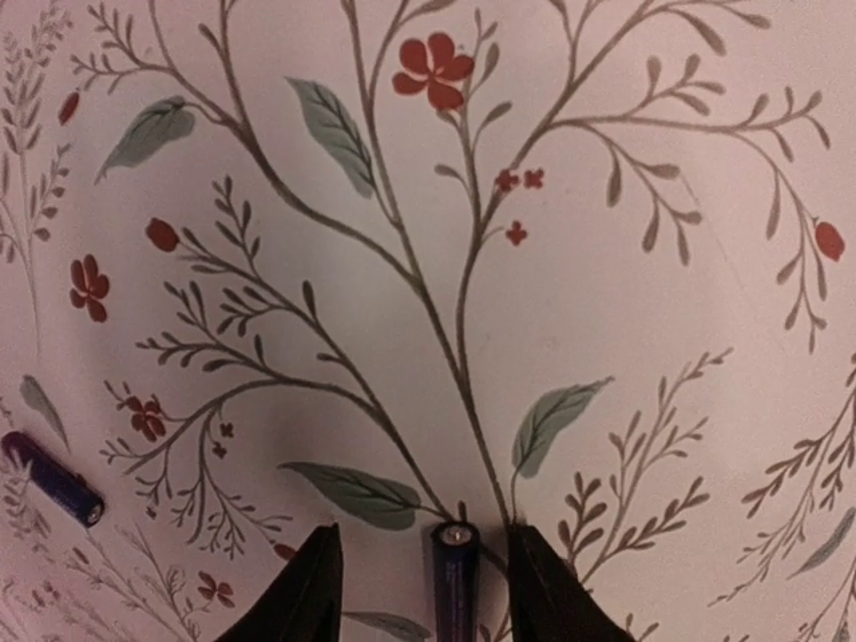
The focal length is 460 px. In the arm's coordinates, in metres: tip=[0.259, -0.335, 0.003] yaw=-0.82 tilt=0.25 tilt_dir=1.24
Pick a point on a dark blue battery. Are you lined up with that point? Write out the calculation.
Dark blue battery: pixel (456, 541)
Spot straight below the gripper: (427, 542)
Gap right in the image ≈ 0.006 m
Gap up in the image ≈ 0.001 m
Image right, in the arm's axes = (cos(yaw), sin(yaw)) = (cos(-0.82), sin(-0.82)) = (0.682, -0.731)
Image up, in the arm's axes = (-sin(yaw), cos(yaw)) = (0.731, 0.682)
Move = gap right * image right + gap up * image up = 0.006 * (0.682, -0.731) + 0.001 * (0.731, 0.682) = (0.005, -0.004) m
New position = tip + move = (0.259, -0.335) + (0.005, -0.004) = (0.264, -0.339) m
Distance to move = sqrt(0.005^2 + (-0.004)^2) = 0.006 m
Lined up (within 0.02 m)? 0.006 < 0.02, so yes
